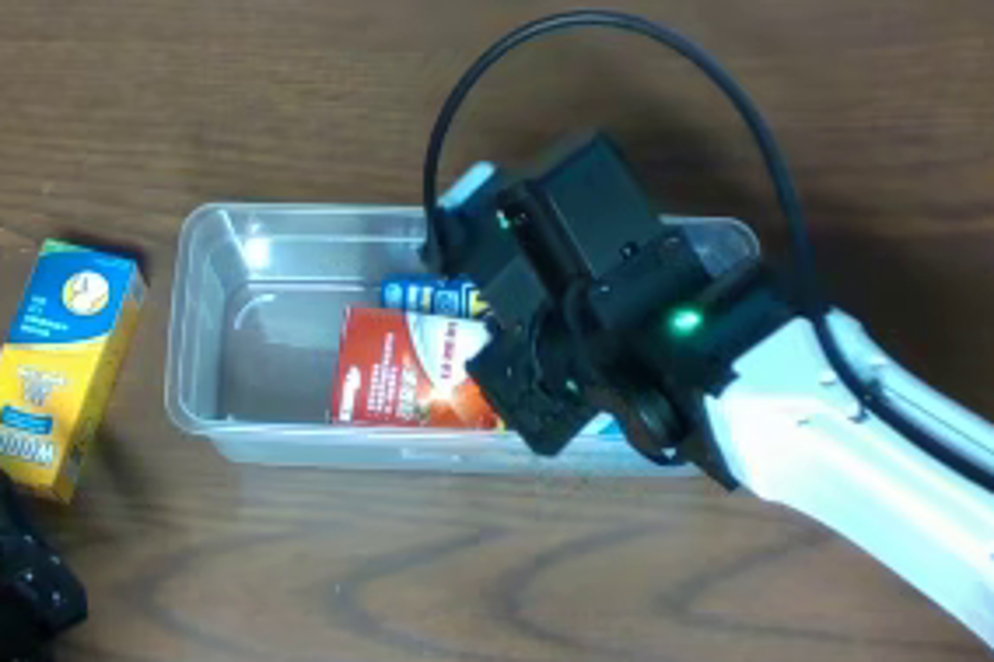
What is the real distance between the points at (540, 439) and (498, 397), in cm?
3.0
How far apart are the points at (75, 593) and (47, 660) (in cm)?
3.2
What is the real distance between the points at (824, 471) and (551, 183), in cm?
17.0
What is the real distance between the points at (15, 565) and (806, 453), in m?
0.36
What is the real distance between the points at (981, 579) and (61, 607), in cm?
42.3
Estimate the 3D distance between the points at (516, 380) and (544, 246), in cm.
11.5
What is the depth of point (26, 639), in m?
0.72
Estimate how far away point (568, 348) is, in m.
0.73
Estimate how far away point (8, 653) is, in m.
0.72
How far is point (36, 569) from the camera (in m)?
0.72
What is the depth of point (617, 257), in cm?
66.3
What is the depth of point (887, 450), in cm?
53.8
